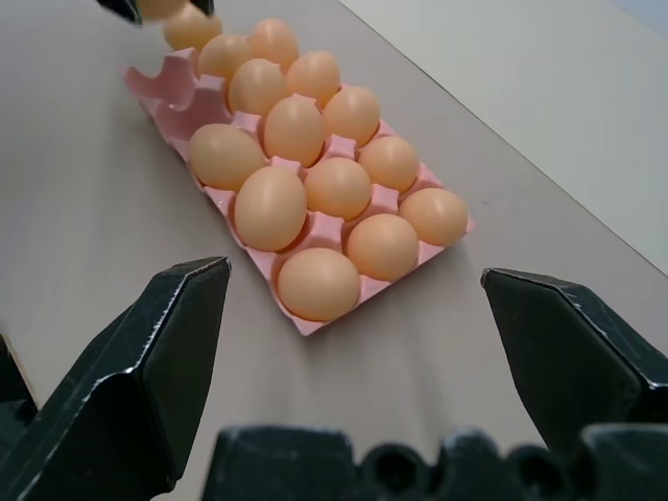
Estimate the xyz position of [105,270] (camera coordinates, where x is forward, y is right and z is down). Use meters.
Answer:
(0.232, -0.126, 0.012)

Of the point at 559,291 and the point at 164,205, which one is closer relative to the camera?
the point at 559,291

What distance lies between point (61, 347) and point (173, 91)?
0.189m

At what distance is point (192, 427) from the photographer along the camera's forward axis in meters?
0.074

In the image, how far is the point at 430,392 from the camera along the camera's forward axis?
0.721 ft

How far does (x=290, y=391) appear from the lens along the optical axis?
21.0cm

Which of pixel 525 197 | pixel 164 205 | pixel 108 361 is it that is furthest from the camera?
pixel 525 197

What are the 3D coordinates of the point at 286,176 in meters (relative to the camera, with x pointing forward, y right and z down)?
(0.228, -0.023, -0.040)

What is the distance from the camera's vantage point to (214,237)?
25.8 cm

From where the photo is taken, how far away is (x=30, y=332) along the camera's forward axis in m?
0.208

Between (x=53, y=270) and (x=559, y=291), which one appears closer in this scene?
(x=559, y=291)

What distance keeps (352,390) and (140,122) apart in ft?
0.789

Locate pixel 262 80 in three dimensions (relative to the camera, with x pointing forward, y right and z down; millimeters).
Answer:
(276, -45, -113)

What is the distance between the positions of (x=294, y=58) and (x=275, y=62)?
1.9cm

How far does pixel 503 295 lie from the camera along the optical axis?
0.094 meters

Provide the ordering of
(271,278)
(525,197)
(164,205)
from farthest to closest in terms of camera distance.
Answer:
(525,197) → (164,205) → (271,278)

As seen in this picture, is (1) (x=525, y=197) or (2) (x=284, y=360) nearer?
(2) (x=284, y=360)

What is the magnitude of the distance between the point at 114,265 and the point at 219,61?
15.9 centimetres

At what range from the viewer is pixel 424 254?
9.56 inches

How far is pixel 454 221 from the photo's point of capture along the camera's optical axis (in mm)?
247

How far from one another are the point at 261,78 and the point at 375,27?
0.224 metres

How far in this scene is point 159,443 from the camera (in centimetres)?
6.2

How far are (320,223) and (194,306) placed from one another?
0.536ft
